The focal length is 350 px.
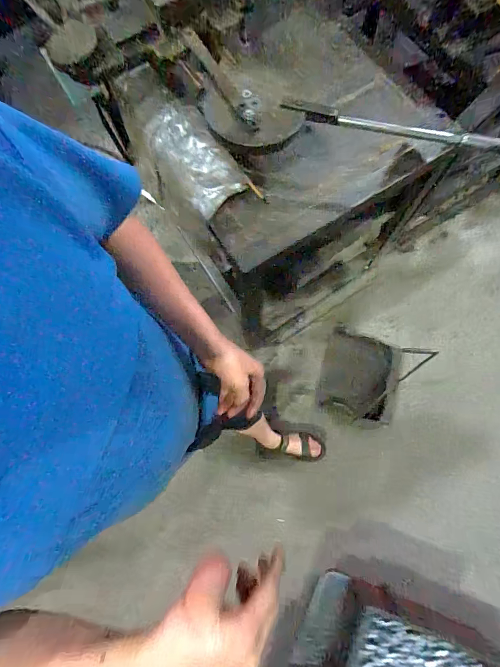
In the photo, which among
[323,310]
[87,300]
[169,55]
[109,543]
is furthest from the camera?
[323,310]

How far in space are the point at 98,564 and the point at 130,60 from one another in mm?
1406

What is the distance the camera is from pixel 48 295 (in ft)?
1.148

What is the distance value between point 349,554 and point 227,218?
3.905 feet

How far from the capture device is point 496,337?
1.327 meters

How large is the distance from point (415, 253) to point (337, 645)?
1.423 metres

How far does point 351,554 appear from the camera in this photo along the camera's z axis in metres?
1.212

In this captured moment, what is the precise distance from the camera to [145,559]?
1153 millimetres

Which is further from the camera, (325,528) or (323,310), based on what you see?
(323,310)

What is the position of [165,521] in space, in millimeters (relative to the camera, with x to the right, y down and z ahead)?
(-308, 683, 1254)

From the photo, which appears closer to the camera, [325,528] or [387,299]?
[325,528]

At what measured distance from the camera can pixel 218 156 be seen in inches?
29.64

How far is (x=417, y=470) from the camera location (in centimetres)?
125.6

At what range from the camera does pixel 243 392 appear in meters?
0.481

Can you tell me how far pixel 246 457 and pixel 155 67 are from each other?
1.231m

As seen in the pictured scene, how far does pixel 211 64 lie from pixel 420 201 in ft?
2.829

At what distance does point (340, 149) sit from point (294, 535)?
1218 mm

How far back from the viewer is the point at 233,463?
1356 mm

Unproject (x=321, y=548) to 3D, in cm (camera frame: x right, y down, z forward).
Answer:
(25.4, 76.2, 122.6)

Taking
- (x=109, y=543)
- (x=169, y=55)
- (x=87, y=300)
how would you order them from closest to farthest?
(x=87, y=300), (x=169, y=55), (x=109, y=543)

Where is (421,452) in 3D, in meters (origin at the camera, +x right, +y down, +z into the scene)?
(0.628, 0.436, 1.261)

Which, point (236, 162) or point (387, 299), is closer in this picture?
point (236, 162)

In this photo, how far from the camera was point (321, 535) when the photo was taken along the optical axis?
123.8cm
